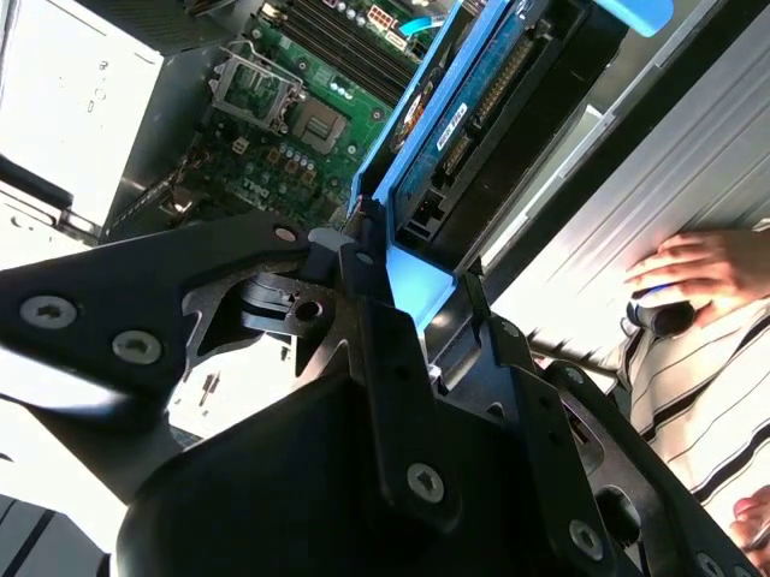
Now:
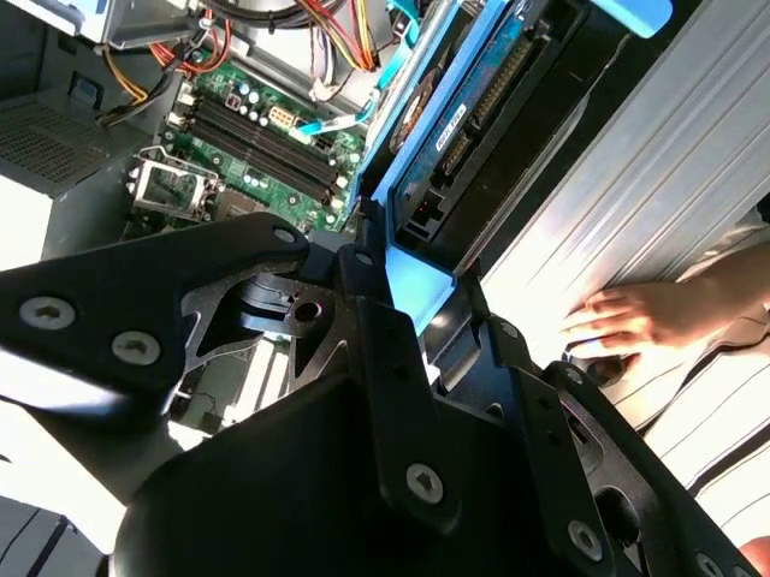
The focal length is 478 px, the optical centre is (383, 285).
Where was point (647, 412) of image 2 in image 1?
[702, 375]
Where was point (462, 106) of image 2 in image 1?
moved
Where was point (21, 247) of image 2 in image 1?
[119, 113]
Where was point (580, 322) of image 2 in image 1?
[653, 268]
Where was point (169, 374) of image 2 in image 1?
on the gripper
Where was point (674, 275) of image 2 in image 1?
[751, 222]
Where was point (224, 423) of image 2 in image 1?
hidden
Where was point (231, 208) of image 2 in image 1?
[310, 120]
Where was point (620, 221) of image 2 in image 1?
[705, 162]
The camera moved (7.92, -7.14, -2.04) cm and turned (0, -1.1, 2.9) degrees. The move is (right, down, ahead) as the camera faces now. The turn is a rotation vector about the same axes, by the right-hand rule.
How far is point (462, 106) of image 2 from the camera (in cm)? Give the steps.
In image 1: it moved, so can't triangulate
Depth ≈ 13.5 cm
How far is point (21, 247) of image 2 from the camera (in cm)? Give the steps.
In image 1: (119, 113)
Lens distortion: small
Without the rotation = (119, 113) rotated by (0, 1.1, -2.9) degrees = (123, 128)
Disparity in y = 128 - 247 = -119 px
Pixels from centre = 128 - 285 = -157 px
Depth = (focal length × move down - pixels from centre × move ahead) / disparity = (478 × (-7.14) - (-157) × (-2.04)) / (-119) = (-3412.92 - 320.28) / (-119) = -3733.2 / (-119) = 31.4 cm
